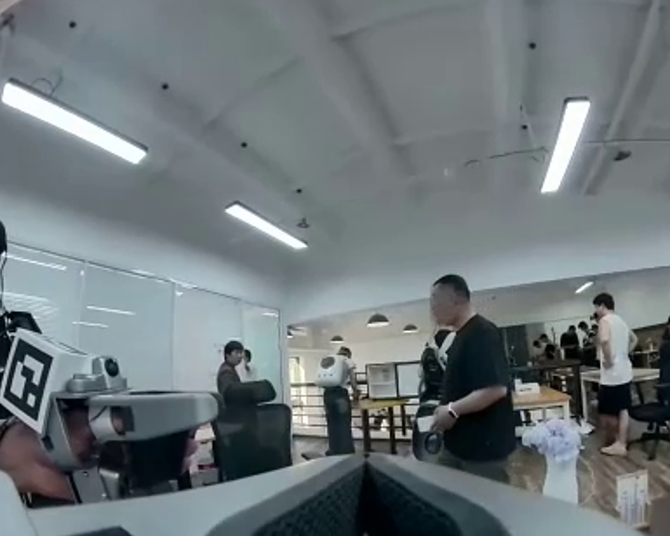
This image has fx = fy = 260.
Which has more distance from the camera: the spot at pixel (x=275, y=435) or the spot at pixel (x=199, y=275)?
The spot at pixel (x=199, y=275).
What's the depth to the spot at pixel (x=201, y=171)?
~3.20 m.
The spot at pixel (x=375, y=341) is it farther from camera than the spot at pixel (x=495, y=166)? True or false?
True.
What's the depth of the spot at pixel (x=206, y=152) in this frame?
~2.82 m.
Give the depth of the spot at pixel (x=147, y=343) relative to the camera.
~2.69 m.
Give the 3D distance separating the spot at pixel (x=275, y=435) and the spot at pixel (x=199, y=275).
~2.80 m.
